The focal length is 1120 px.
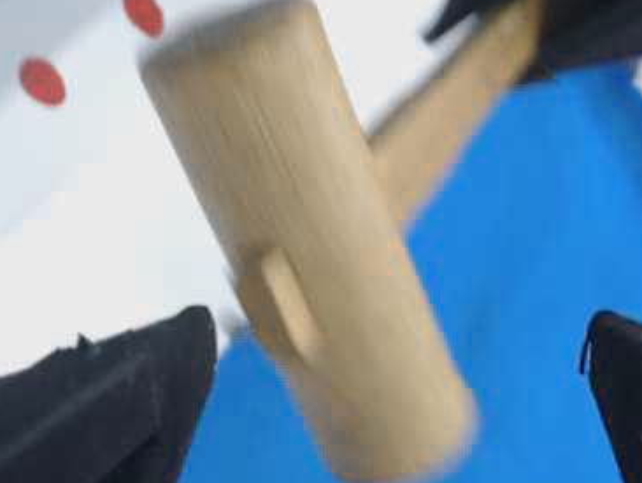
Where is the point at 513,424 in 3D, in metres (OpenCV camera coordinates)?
(0.096, 0.092, 0.553)

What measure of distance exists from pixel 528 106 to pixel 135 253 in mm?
342

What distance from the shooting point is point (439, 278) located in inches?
21.61

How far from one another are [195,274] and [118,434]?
0.298 m

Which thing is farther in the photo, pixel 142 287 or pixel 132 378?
pixel 142 287

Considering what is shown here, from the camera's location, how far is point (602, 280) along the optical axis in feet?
2.215

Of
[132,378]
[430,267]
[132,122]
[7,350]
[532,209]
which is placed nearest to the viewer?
[132,378]

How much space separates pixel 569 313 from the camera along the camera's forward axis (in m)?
0.632

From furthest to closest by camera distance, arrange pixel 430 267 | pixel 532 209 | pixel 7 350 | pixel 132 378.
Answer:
pixel 532 209
pixel 430 267
pixel 7 350
pixel 132 378

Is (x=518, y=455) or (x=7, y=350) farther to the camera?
(x=518, y=455)

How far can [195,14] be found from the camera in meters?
0.443

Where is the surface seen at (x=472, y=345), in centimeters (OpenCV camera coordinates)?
(7.5, 5.1, 55.0)

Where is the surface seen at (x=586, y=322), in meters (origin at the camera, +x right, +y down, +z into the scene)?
(0.155, 0.047, 0.643)

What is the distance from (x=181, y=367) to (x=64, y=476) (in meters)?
0.038

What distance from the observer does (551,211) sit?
655 millimetres

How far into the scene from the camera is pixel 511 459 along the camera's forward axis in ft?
1.777

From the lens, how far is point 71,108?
1.254 feet

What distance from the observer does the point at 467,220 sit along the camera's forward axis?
0.585 metres

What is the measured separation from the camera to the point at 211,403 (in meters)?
0.412

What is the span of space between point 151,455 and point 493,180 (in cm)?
49.3

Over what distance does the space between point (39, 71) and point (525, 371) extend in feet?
1.013

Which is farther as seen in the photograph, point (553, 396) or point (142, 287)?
point (553, 396)

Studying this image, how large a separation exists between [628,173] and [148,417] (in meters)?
0.661
